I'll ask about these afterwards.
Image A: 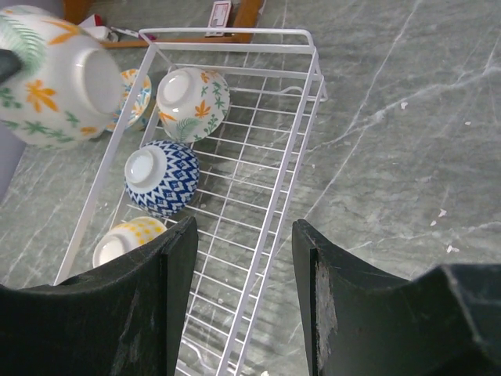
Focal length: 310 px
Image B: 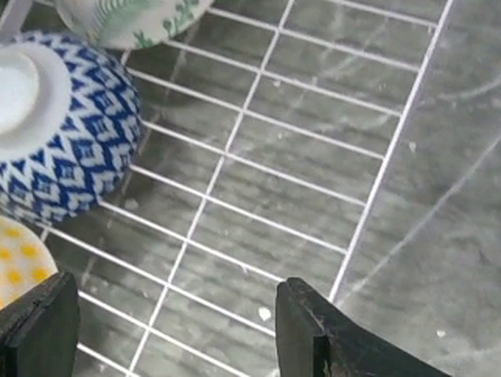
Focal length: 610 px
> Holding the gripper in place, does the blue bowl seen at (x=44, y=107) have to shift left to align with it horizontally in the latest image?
nope
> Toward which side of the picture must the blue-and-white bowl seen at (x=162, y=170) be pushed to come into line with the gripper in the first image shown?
right
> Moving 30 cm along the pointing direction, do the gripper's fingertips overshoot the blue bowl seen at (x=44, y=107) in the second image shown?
yep
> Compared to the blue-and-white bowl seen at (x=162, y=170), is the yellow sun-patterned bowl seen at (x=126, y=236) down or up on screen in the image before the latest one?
down
